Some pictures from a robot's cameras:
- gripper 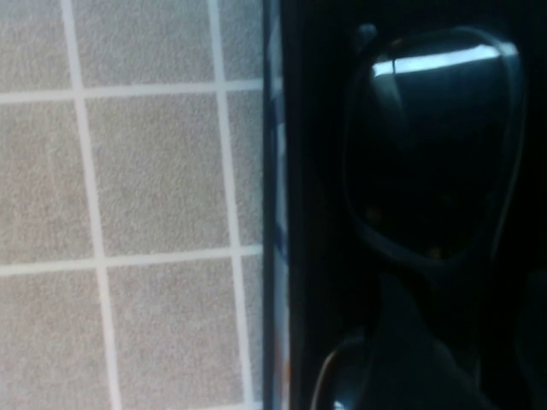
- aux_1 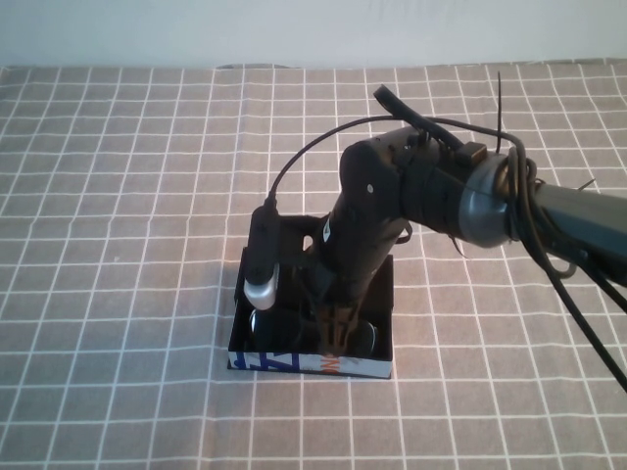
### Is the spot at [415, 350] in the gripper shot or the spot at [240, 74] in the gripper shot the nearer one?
the spot at [415, 350] in the gripper shot

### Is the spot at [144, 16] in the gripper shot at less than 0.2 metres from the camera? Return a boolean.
true

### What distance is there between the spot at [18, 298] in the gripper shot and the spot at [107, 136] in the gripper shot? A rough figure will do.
around 0.05 metres

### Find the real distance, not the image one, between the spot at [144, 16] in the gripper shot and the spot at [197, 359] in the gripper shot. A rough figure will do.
around 0.10 metres

